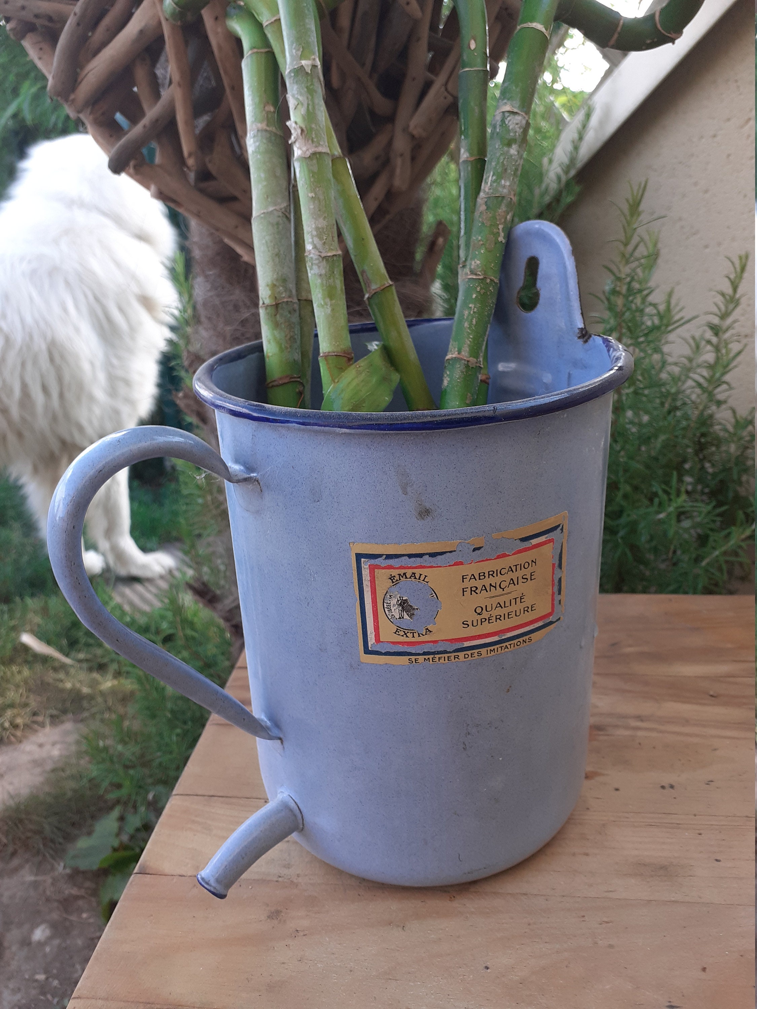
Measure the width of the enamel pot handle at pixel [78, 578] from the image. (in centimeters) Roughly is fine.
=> 8
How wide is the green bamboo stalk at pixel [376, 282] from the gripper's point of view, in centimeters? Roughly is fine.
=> 1
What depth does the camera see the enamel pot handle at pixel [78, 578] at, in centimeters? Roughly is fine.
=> 39
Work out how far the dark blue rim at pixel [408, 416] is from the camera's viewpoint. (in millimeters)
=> 373
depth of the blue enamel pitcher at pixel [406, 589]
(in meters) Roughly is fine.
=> 0.40
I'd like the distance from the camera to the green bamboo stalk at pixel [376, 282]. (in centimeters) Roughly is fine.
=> 43
